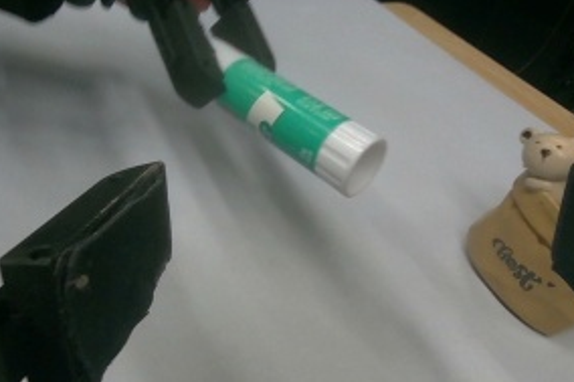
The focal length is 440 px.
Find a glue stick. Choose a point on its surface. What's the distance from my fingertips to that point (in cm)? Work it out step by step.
Where the fingertips would meet: pixel (351, 184), depth ≈ 11.2 cm
Glue stick: pixel (324, 140), depth ≈ 15.4 cm
Forward = object depth − fingertip depth = 15.4 − 11.2 = 4.2 cm
Right of the fingertips ≈ -0.6 cm
Down from the fingertips ≈ -1.3 cm
Distance = √(forward² + right² + down²) = √(4.2² + (-0.6)² + (-1.3)²) = 4.4 cm
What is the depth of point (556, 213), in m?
0.218
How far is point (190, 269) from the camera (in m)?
0.241
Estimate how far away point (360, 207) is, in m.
0.302
